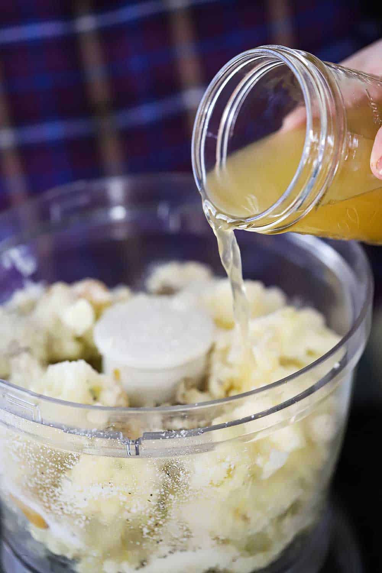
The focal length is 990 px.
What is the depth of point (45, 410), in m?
0.344
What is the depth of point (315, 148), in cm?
33.7
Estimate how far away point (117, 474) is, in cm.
34.9
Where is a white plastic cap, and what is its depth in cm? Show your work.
Location: (153, 346)
Endpoints: (97, 346), (211, 345)
Apparent size = √((211 − 97)² + (346 − 345)²) = 114 px
Physical size ≈ 4.8 cm
Distance = focal length × physical size ÷ apparent size = 990 × 4.8 ÷ 114 = 41.7 cm
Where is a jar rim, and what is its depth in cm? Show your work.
Location: (308, 86)
Endpoints: (248, 227), (287, 49)
Apparent size = √((287 − 248)² + (227 − 49)²) = 182 px
Physical size ≈ 6.4 cm
Distance = focal length × physical size ÷ apparent size = 990 × 6.4 ÷ 182 = 34.8 cm
